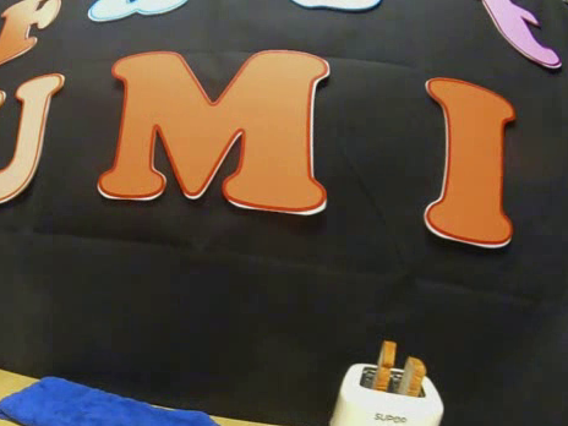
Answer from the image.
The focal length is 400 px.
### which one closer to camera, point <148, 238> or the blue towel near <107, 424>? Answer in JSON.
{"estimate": "blue towel near <107, 424>"}

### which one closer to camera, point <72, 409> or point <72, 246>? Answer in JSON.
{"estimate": "point <72, 409>"}

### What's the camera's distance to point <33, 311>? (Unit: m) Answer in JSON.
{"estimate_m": 0.553}

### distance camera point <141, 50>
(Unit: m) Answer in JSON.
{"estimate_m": 0.626}

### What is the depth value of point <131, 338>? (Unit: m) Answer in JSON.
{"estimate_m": 0.549}

